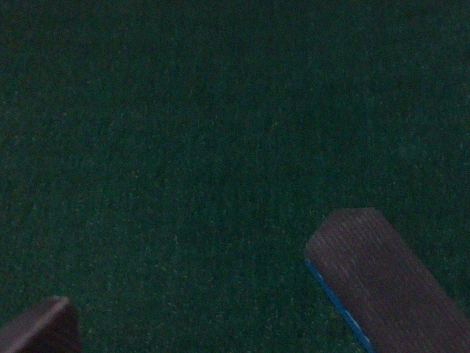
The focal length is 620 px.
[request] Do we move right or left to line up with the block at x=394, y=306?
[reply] right
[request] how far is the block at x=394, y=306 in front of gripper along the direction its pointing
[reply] approximately 186 millimetres
